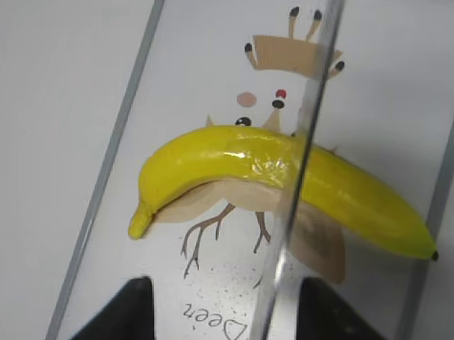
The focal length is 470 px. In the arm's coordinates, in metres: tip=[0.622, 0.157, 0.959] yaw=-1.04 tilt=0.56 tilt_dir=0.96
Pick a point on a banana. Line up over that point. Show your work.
Banana: pixel (224, 159)
Spot straight below the gripper: (292, 281)
Gap right in the picture ≈ -0.036 m
Gap up in the picture ≈ 0.072 m
Picture right, in the arm's axes = (cos(yaw), sin(yaw)) = (cos(-1.04), sin(-1.04)) = (0.506, -0.862)
Picture up, in the arm's axes = (-sin(yaw), cos(yaw)) = (0.862, 0.506)
Move = gap right * picture right + gap up * picture up = -0.036 * (0.506, -0.862) + 0.072 * (0.862, 0.506) = (0.044, 0.067) m
Target = tip + move = (0.622, 0.157) + (0.044, 0.067) = (0.666, 0.224) m
Length of the move = sqrt(0.044^2 + 0.067^2) = 0.080 m
Lined up already (within 0.02 m)? 0.080 >= 0.02, so no
